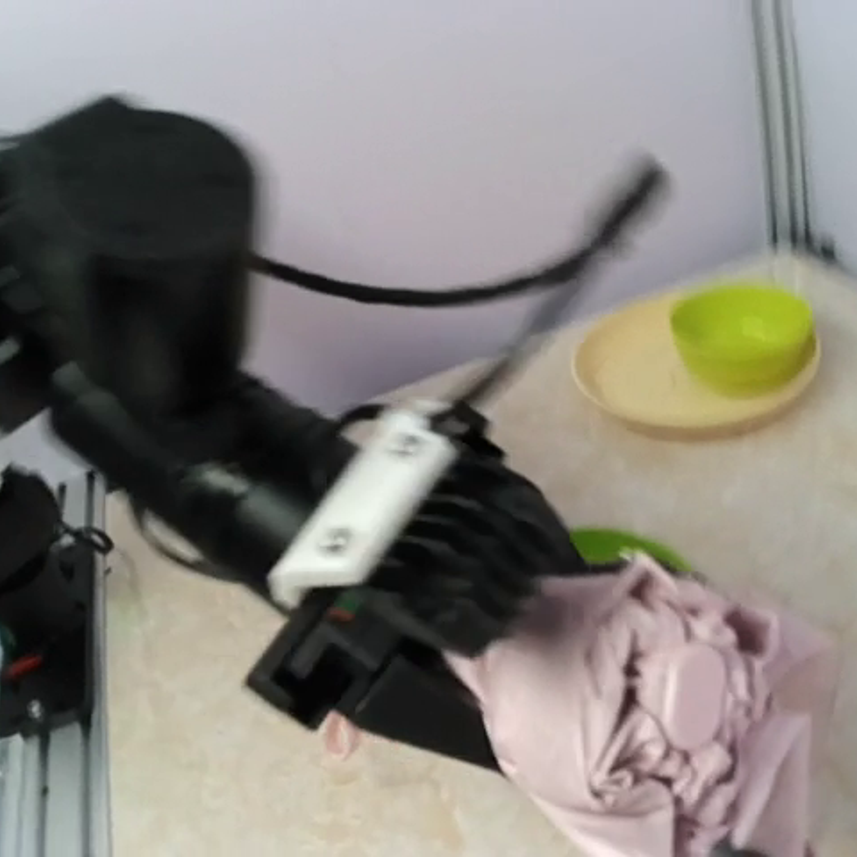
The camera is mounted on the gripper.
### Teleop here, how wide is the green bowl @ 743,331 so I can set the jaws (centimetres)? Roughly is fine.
Approximately 11 cm

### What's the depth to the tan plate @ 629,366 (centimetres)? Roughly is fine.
Approximately 76 cm

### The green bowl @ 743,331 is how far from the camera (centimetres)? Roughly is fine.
Approximately 73 cm

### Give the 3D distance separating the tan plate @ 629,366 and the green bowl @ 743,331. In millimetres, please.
Approximately 100 mm

